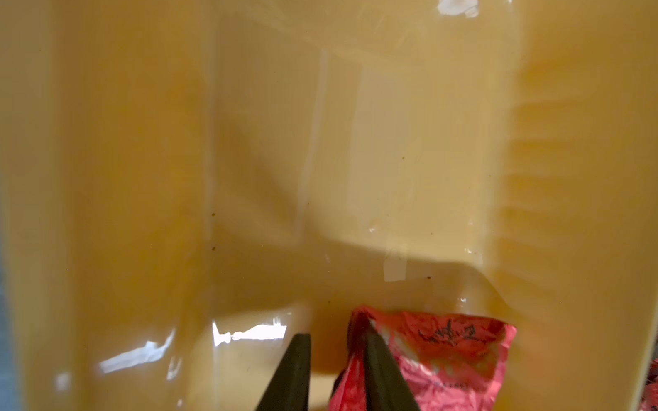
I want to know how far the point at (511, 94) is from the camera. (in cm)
About 13.1 centimetres
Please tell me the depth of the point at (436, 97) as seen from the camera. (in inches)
About 4.7 inches
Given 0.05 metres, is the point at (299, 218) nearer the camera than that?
No
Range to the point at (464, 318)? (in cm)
About 12.1 centimetres
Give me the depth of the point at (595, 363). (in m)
About 0.114 metres
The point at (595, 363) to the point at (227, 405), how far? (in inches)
About 5.9 inches
